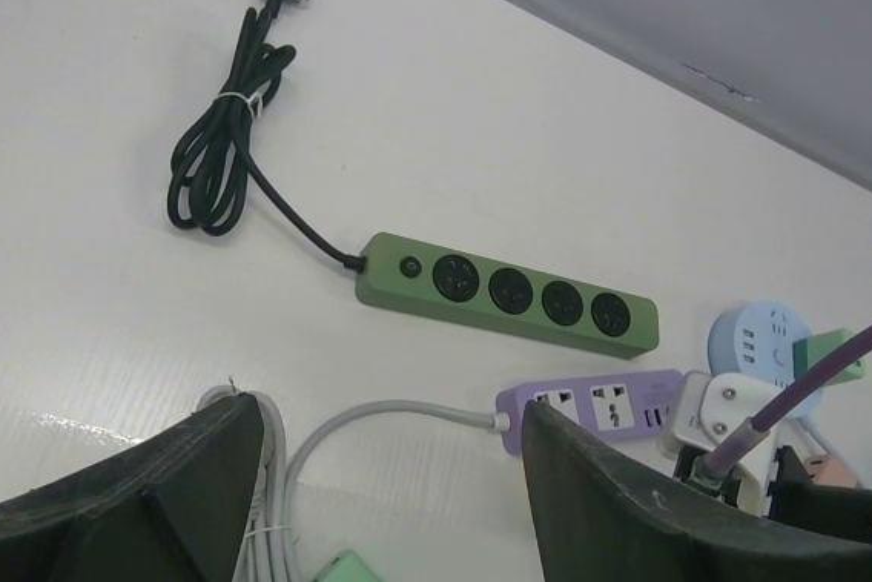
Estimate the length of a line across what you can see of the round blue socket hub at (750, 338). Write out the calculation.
True size ≈ 7.2 cm
Edge pixels: (711, 330), (791, 347)
Apparent size = sqrt((791 - 711)^2 + (347 - 330)^2) = 82 px
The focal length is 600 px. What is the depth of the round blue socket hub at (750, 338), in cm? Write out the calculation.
Depth = focal length * true size / apparent size = 600 * 7.2 / 82 = 52.7 cm
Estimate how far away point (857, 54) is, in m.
0.599
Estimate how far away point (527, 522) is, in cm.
43.3
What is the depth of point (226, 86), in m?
0.409
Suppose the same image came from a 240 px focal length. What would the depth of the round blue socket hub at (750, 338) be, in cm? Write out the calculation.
Depth = focal length * true size / apparent size = 240 * 7.2 / 82 = 21.1 cm
